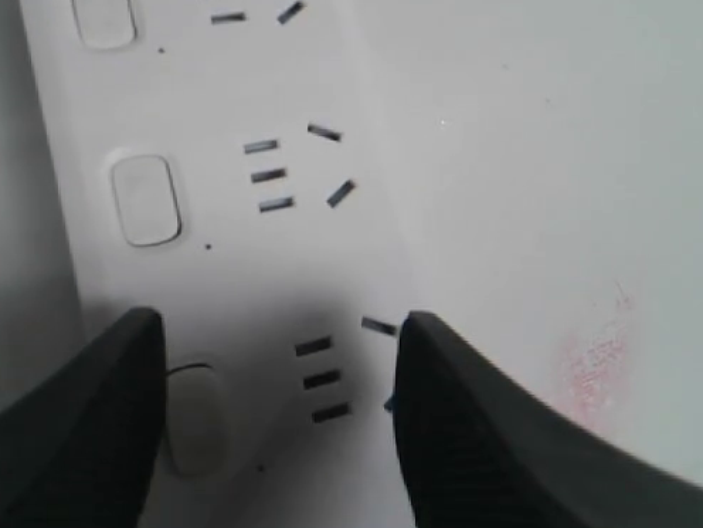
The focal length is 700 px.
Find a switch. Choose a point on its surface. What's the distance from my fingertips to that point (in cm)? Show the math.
Where the fingertips would meet: at (282, 399), depth ≈ 12.0 cm
Switch: at (192, 418), depth ≈ 12.9 cm
Forward = object depth - fingertip depth = 12.9 - 12.0 = 0.9 cm
Right of the fingertips ≈ -1.6 cm
Down from the fingertips ≈ 0.6 cm
Total distance = √(forward² + right² + down²) = √(0.9² + (-1.6)² + 0.6²) = 1.9 cm
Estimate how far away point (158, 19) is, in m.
0.146
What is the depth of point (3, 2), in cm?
16.9
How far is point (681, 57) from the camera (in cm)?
21.2
